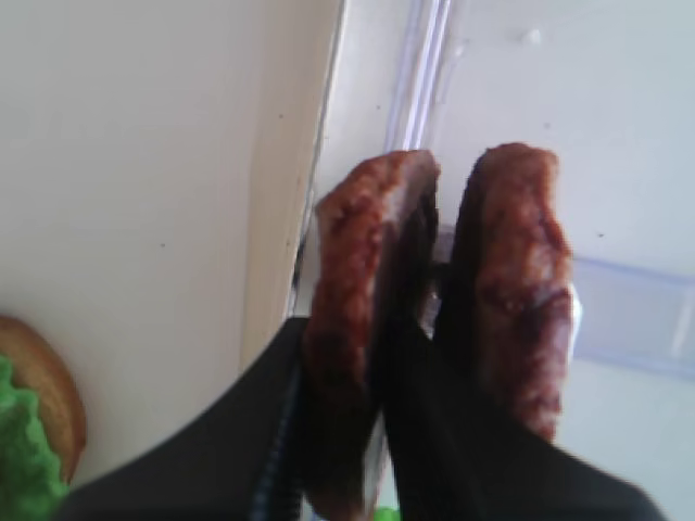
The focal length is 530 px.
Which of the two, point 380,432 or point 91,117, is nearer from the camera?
point 380,432

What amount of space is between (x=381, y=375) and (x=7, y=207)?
163 millimetres

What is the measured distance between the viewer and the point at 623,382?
0.589 ft

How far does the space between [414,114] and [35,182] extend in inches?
5.35

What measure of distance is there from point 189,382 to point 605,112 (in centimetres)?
16.9

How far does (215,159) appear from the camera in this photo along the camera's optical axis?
0.595 feet

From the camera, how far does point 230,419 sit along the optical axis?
76mm

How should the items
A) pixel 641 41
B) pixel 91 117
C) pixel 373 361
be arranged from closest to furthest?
pixel 373 361 → pixel 641 41 → pixel 91 117

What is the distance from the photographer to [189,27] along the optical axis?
6.89 inches

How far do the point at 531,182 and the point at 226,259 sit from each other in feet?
0.381

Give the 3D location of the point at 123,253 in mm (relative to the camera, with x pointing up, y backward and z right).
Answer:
(-4, -191, -81)

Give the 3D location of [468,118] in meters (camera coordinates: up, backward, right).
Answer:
(0.040, -0.171, 0.038)

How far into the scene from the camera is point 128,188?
18.7 centimetres

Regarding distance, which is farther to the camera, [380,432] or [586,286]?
[586,286]

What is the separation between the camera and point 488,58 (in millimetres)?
167

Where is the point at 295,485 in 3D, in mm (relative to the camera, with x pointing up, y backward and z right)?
(-41, -90, -9)

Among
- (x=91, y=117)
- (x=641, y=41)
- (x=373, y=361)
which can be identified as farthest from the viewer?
(x=91, y=117)

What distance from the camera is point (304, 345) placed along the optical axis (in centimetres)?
9.8

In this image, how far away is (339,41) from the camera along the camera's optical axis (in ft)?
0.560

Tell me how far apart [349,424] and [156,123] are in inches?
5.17

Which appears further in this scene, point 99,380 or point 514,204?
point 99,380

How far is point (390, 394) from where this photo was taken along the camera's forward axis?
0.352 ft

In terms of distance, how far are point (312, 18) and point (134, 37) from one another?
6.0 cm
